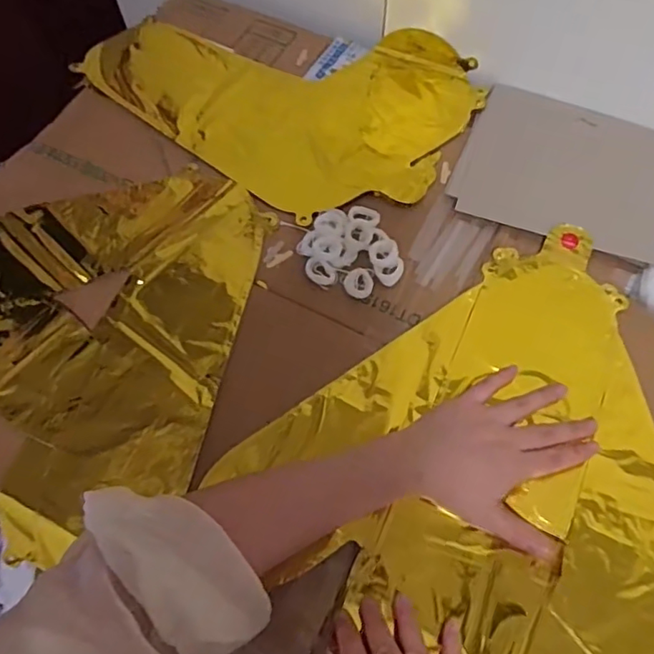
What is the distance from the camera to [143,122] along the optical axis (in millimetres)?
610

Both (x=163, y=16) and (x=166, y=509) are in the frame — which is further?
(x=163, y=16)

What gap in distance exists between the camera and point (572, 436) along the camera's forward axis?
1.467ft

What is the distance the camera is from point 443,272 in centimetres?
52.2

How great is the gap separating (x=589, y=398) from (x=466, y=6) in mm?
398

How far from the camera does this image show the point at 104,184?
0.581m

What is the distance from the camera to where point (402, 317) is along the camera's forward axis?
0.506m

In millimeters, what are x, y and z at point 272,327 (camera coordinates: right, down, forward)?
(-48, 0, 499)

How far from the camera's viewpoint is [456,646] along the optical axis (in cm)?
38.6

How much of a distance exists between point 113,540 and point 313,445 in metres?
0.170

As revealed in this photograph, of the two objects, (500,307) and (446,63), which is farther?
(446,63)

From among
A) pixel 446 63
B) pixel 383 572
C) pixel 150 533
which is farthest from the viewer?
pixel 446 63

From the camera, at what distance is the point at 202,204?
555 millimetres

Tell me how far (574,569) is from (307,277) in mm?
316

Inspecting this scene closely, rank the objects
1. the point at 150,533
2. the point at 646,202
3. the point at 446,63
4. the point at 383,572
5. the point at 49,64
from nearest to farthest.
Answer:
the point at 150,533, the point at 383,572, the point at 646,202, the point at 446,63, the point at 49,64

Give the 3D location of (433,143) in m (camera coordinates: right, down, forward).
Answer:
(0.110, -0.191, 0.596)

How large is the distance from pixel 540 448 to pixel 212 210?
0.361 m

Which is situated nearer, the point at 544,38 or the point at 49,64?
the point at 544,38

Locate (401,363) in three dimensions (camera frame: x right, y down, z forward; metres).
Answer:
(0.063, 0.031, 0.487)

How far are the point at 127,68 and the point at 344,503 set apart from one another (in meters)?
0.558

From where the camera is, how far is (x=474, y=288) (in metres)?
0.516

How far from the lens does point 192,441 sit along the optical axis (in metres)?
0.459

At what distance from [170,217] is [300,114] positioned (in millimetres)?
177
